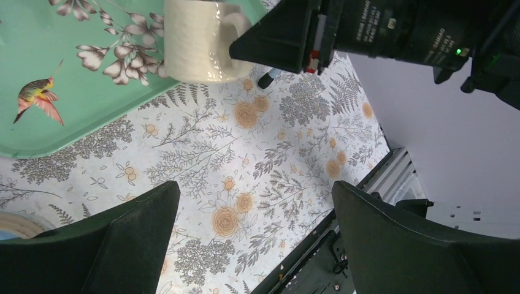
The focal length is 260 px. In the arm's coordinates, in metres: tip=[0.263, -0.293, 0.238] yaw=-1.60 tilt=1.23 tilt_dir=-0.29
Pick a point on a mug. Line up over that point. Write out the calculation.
Mug: at (205, 24)
Where the gripper would land: (153, 204)
Error right in the image ~ -0.002 m
Error up in the image ~ 0.175 m
Image right, in the arm's axes = (cos(yaw), sin(yaw)) = (cos(-1.60), sin(-1.60)) = (-0.029, -1.000)
Image up, in the arm's axes = (-sin(yaw), cos(yaw)) = (1.000, -0.029)
Move = error right * image right + error up * image up = -0.002 * (-0.029, -1.000) + 0.175 * (1.000, -0.029) = (0.175, -0.003) m
Target = tip + move = (0.263, -0.293) + (0.175, -0.003) = (0.438, -0.296) m
Distance to move = sqrt(0.175**2 + (-0.003)**2) = 0.175 m
Already lined up (within 0.02 m)? 0.175 >= 0.02, so no
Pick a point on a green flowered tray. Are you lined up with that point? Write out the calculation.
Green flowered tray: at (100, 35)
Where the gripper would land: (153, 204)
Error right in the image ~ -0.089 m
Error up in the image ~ 0.202 m
Image right, in the arm's axes = (cos(yaw), sin(yaw)) = (cos(-1.60), sin(-1.60)) = (-0.029, -1.000)
Image up, in the arm's axes = (-sin(yaw), cos(yaw)) = (1.000, -0.029)
Move = error right * image right + error up * image up = -0.089 * (-0.029, -1.000) + 0.202 * (1.000, -0.029) = (0.205, 0.083) m
Target = tip + move = (0.263, -0.293) + (0.205, 0.083) = (0.468, -0.210) m
Distance to move = sqrt(0.205**2 + 0.083**2) = 0.221 m
Lined up (within 0.02 m)? 0.221 >= 0.02, so no
